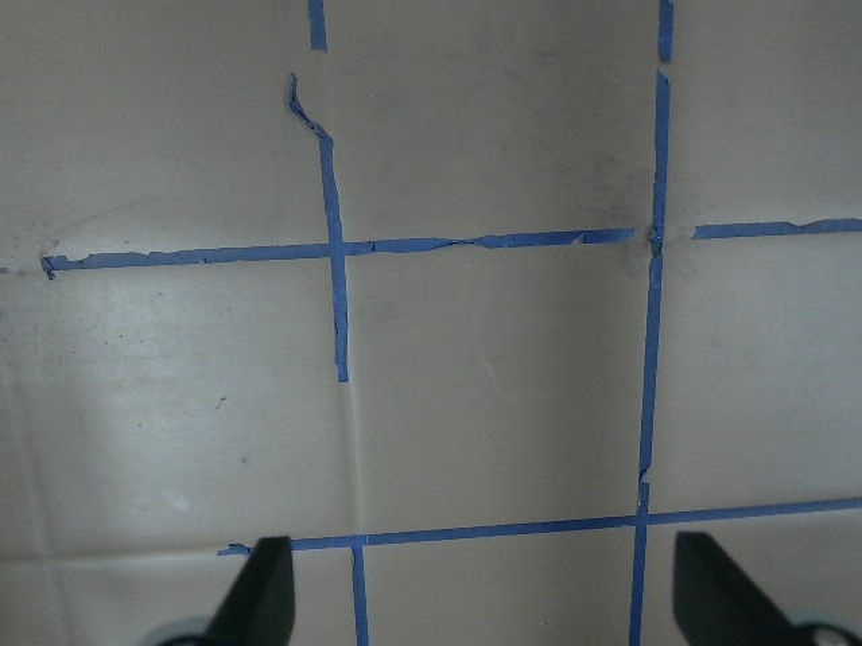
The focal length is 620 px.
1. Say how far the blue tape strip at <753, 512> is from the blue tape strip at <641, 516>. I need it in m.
approximately 0.098 metres
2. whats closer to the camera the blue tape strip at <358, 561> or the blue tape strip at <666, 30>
the blue tape strip at <666, 30>
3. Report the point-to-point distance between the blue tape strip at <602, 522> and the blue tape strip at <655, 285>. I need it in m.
approximately 0.203 metres
